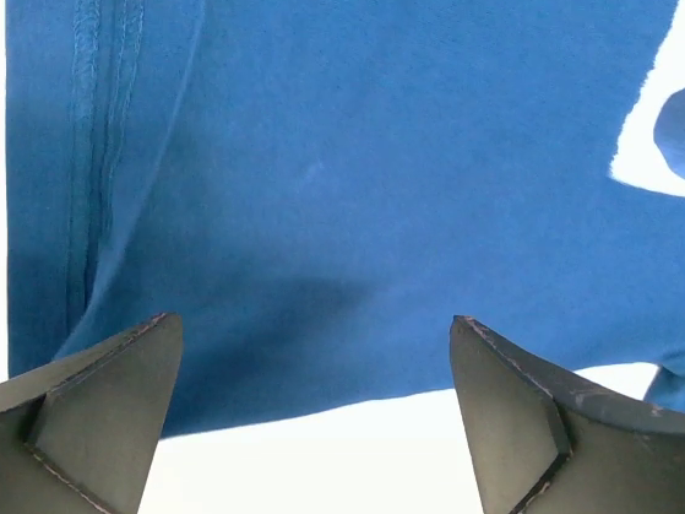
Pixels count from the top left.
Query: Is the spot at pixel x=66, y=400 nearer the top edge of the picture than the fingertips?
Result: no
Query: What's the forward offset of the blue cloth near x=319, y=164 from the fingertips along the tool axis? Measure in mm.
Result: 64
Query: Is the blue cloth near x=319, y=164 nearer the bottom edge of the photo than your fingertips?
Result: no
